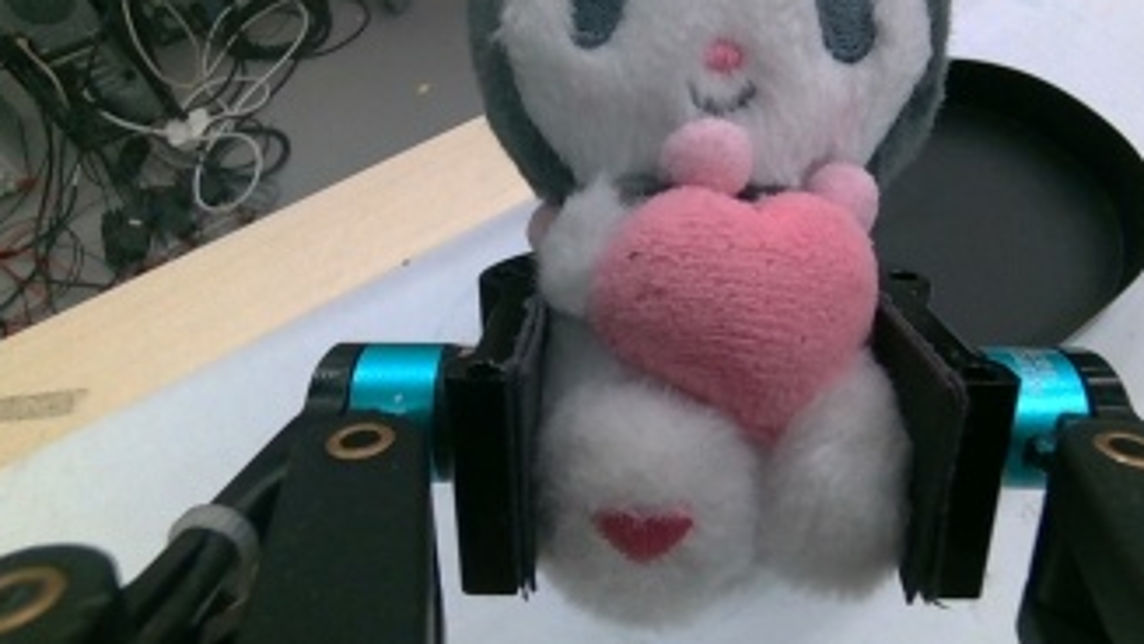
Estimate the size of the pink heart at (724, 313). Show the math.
True size ≈ 2.2 cm
Endpoints: (679, 390), (795, 195)
Apparent size = √((795 - 679)² + (390 - 195)²) = 227 px
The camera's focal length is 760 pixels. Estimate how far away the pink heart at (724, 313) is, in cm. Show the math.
Distance from the camera = focal length · true size / apparent size = 760 · 2.2 / 227 = 7.4 cm
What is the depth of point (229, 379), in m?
0.325
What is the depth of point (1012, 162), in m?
0.379
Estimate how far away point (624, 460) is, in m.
0.075
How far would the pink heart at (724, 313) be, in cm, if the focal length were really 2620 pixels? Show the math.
Distance from the camera = focal length · true size / apparent size = 2620 · 2.2 / 227 = 25.4 cm
